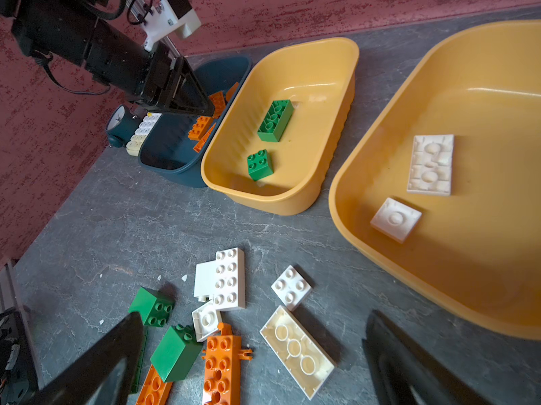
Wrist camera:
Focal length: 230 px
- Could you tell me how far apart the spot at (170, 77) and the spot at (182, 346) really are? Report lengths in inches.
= 11.5
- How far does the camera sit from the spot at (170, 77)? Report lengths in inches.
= 10.7
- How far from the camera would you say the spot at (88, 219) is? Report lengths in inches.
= 18.7
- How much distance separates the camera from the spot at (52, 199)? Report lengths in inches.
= 22.8
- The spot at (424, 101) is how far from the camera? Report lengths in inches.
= 10.7
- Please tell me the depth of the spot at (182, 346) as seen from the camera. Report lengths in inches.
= 9.3
